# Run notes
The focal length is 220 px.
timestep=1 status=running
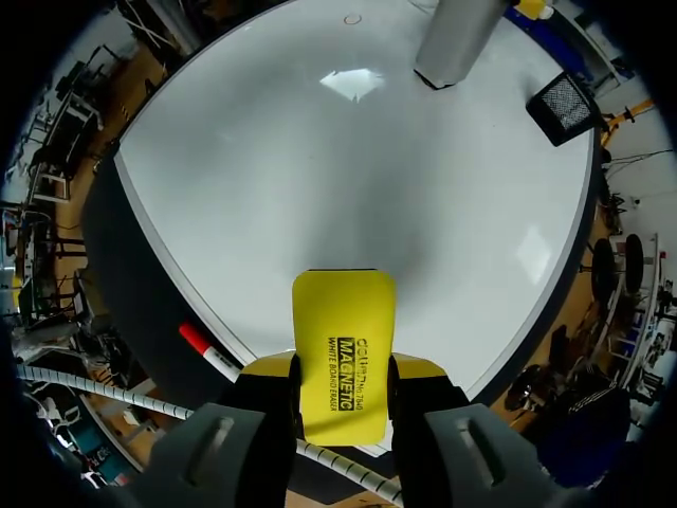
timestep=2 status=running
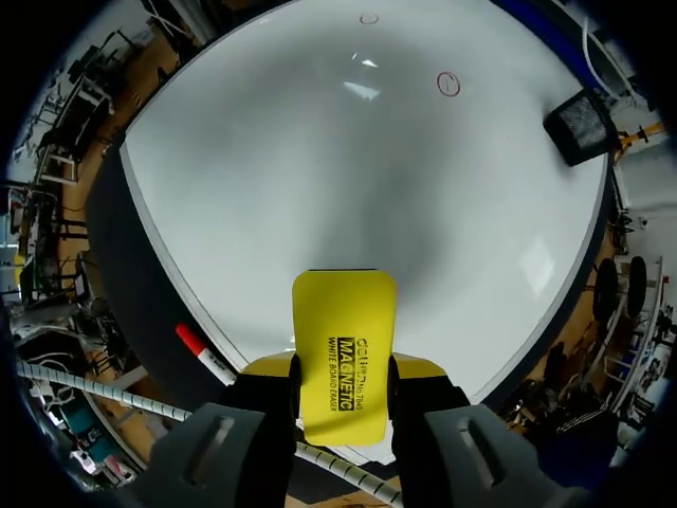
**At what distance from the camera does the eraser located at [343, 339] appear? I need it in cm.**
Maybe 9.7 centimeters.

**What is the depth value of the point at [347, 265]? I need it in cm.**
The camera is 17.1 centimeters from the point at [347, 265].

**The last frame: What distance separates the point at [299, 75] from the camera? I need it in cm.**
That's 16.9 centimeters.

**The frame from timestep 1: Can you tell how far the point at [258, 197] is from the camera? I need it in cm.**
Somewhere near 17.5 centimeters.

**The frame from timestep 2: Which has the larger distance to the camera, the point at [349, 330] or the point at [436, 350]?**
That would be the point at [436, 350].

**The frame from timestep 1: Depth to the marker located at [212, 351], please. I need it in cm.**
It's roughly 17.4 centimeters from the lens.

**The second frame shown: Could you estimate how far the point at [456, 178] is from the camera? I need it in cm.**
That's 16.8 centimeters.

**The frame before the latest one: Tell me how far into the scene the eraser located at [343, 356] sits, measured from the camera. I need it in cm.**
It's about 10.1 centimeters away.

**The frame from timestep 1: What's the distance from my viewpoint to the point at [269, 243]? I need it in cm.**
I'd say 17.5 centimeters.

